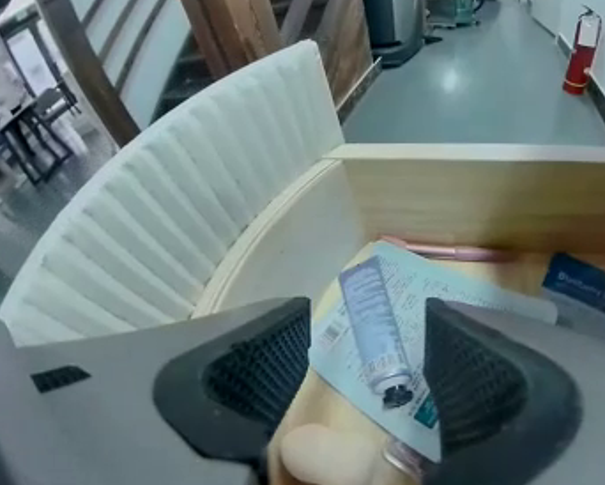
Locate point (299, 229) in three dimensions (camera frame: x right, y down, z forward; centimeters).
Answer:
(-0.2, -0.8, 17.9)

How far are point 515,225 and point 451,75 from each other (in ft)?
5.882

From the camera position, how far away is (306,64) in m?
0.135

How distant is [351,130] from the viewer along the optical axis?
131.1 centimetres

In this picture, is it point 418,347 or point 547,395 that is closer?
point 547,395

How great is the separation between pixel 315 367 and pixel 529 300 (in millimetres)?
160

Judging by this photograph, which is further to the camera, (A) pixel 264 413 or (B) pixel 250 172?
(B) pixel 250 172

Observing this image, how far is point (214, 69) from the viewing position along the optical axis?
0.652 m

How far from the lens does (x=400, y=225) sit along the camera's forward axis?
0.662 feet

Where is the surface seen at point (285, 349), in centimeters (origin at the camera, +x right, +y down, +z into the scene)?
(-0.7, 4.0, 10.3)

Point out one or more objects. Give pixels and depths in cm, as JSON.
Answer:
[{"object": "tube", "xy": [370, 323], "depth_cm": 18.7}, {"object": "leaflet", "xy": [451, 282], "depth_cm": 18.3}]

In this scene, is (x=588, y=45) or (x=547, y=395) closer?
(x=547, y=395)

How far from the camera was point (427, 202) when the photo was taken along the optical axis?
17.1cm

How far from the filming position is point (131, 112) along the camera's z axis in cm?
163.0

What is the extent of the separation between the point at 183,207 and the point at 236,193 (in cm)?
3.1

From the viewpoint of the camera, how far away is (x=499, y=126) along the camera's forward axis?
3.187ft

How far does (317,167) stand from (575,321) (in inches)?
8.57

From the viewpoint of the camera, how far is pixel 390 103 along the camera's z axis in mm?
1358
